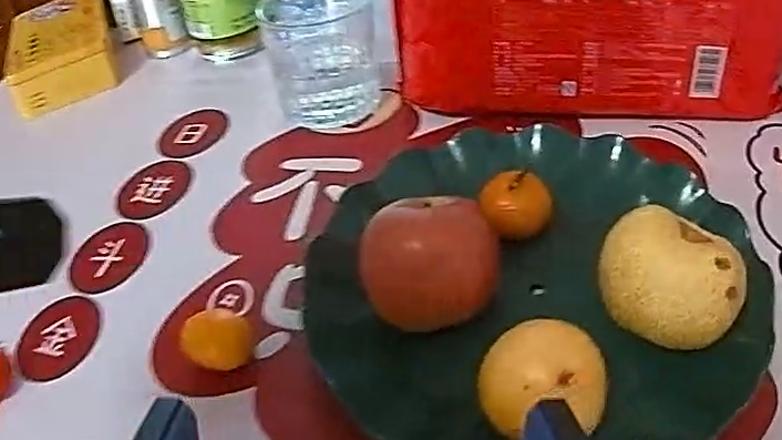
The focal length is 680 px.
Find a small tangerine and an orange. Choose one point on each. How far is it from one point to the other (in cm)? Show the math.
Small tangerine: pixel (515, 204), depth ≈ 34.9 cm
Orange: pixel (541, 378), depth ≈ 25.1 cm
Difference in the image plane ≈ 7.2 cm
Depth difference = 34.9 − 25.1 = 9.8 cm
Distance = √(difference in the image plane² + depth difference²) = √(7.2² + 9.8²) = 12.2 cm
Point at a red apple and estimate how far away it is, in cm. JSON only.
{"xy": [430, 262], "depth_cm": 30.2}
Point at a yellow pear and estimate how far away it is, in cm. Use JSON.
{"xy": [670, 276], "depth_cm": 27.1}
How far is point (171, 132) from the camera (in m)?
0.509
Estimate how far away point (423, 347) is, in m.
0.324
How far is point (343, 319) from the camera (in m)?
0.327
